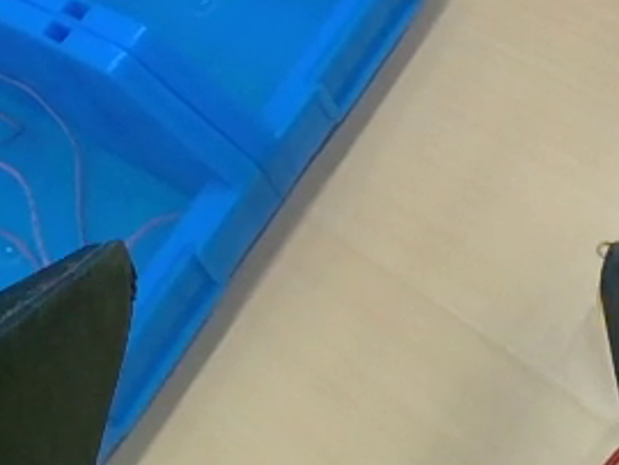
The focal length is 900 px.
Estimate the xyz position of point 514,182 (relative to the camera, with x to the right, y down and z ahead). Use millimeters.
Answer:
(87, -21, 375)

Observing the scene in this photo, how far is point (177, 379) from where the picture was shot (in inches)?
15.10

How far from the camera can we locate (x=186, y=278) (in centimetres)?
34.7

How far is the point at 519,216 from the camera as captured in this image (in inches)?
14.50

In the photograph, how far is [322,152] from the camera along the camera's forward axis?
1.336 ft

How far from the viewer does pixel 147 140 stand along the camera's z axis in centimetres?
36.5

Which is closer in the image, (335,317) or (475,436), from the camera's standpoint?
(475,436)

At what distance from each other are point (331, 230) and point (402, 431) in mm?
92

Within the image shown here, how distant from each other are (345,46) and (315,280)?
3.89 inches

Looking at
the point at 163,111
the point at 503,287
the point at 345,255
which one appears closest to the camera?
the point at 163,111

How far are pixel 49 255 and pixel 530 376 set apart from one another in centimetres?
22.2

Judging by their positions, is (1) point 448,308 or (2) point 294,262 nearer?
(1) point 448,308

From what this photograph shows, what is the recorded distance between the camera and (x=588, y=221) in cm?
35.9

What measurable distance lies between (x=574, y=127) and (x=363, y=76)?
94 millimetres

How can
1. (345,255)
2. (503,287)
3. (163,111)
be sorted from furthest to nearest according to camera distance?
(345,255) > (503,287) > (163,111)

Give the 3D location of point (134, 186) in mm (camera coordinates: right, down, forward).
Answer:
(-80, -22, 424)

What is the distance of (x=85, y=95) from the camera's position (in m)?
0.361

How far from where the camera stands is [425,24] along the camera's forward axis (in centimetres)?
41.9

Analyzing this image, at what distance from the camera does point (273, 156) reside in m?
0.355

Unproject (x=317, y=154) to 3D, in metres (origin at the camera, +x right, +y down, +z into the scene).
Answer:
(0.004, -0.036, 0.407)

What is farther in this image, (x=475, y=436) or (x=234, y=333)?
(x=234, y=333)

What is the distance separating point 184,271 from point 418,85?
141mm

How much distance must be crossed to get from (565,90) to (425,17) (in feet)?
0.260
